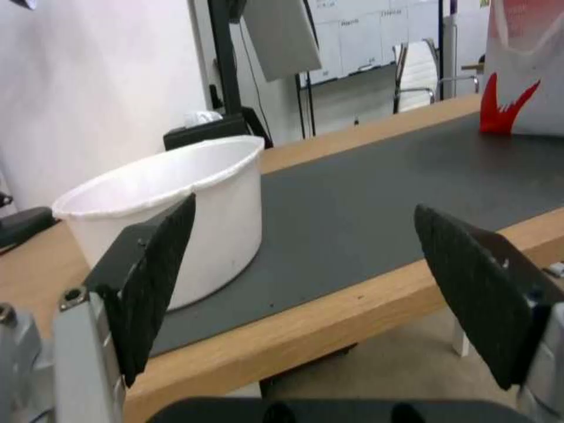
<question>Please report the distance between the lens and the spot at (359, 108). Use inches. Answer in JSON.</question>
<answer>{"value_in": 127}</answer>
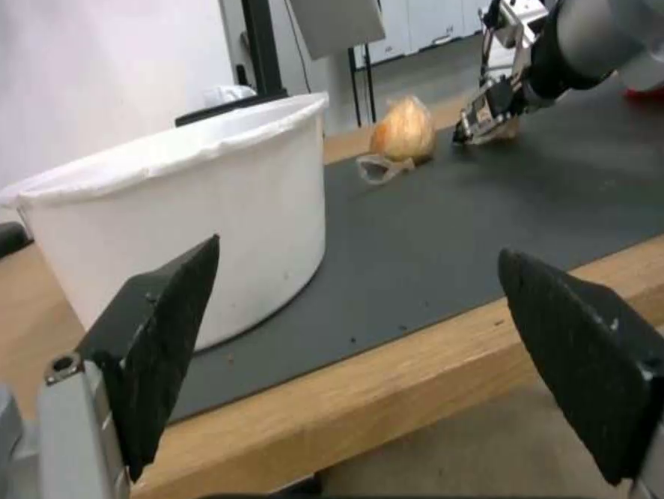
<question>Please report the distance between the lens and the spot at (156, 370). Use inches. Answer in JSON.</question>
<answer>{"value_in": 3}</answer>
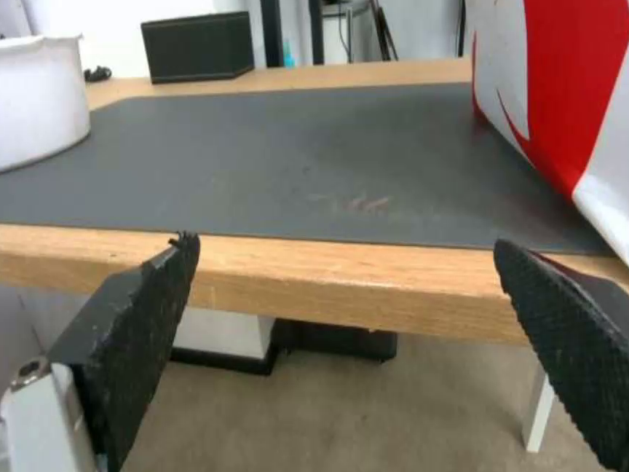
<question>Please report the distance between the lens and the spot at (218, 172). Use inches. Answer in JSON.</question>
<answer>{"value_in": 14}</answer>
